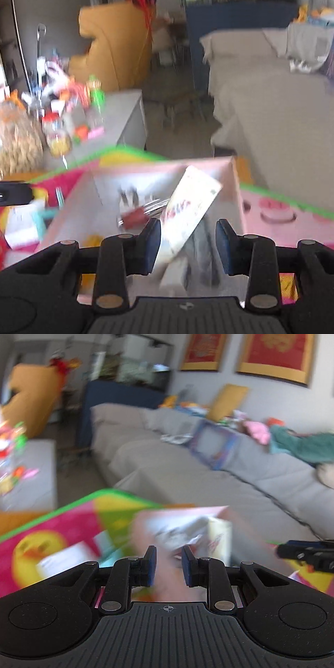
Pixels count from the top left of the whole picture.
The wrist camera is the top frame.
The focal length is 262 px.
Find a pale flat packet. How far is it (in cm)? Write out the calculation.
Position in the image: (183, 217)
Opposite edges: (162, 211), (193, 231)
Size in the image = √((193 − 162)² + (231 − 211)²) = 37 px
Actual size ≈ 4.1 cm
Distance from the camera = focal length × actual size ÷ size in the image = 262 × 4.1 ÷ 37 = 29.0 cm
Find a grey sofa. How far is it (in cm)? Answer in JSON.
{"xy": [324, 123], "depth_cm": 70.2}
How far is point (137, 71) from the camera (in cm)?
210.9
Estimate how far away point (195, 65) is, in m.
2.114
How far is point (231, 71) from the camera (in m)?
1.388
